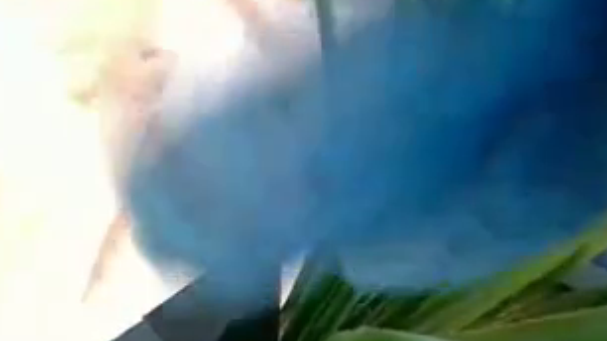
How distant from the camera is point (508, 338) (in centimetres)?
8.5

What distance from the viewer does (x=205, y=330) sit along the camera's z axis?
0.237ft

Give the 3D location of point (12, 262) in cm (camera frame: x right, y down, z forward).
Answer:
(-15.2, 4.8, 34.1)

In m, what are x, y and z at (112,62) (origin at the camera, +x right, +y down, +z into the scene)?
(-0.156, -0.088, 0.528)

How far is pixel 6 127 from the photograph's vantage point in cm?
43.6

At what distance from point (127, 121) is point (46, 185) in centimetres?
8.5

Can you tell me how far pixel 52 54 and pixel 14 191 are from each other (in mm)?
176

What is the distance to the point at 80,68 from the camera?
0.512 m

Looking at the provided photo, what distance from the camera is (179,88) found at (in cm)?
50.7

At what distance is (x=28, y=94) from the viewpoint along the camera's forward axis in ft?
1.552

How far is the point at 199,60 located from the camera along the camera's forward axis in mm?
548

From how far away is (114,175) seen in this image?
0.409 metres

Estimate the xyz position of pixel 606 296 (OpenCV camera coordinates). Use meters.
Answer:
(0.037, 0.016, 0.078)

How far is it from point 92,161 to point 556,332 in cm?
37.9

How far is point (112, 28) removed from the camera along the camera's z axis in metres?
0.574

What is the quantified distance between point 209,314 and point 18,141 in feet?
1.287
